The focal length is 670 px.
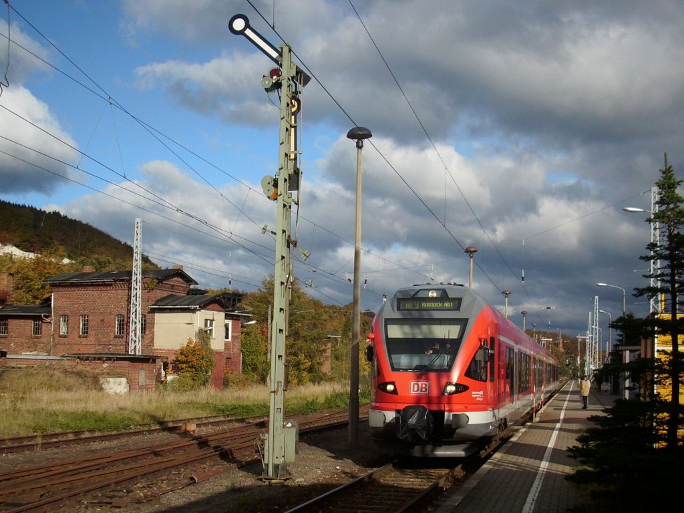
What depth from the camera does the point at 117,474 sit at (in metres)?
11.5

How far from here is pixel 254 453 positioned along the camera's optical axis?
1473cm

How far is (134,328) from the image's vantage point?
147 ft

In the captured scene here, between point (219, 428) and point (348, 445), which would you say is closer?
point (348, 445)

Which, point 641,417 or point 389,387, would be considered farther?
point 389,387

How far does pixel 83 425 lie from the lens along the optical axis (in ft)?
65.7

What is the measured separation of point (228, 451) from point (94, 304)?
118 ft

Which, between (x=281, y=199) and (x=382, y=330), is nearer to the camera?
(x=281, y=199)

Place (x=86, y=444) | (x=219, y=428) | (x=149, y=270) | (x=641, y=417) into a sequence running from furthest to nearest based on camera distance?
(x=149, y=270) → (x=219, y=428) → (x=86, y=444) → (x=641, y=417)

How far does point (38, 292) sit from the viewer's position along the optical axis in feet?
209

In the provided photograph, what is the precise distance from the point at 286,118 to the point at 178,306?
119 ft

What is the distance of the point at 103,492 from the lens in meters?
10.3

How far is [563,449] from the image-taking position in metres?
15.0

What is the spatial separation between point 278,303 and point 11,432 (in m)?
11.3

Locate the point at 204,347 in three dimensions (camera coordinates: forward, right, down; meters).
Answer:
(45.19, -9.26, 6.11)

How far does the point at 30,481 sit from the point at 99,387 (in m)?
26.7

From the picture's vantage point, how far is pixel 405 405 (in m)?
12.3

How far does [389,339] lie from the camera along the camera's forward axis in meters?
13.2

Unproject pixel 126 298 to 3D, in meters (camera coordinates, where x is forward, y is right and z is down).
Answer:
(46.28, -14.89, 2.89)

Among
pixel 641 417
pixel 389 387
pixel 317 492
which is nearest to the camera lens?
pixel 641 417

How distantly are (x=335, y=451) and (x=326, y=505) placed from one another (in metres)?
6.11

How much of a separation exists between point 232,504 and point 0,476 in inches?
166

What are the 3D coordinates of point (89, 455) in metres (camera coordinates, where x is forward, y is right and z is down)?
(14.21, -5.37, 4.22)
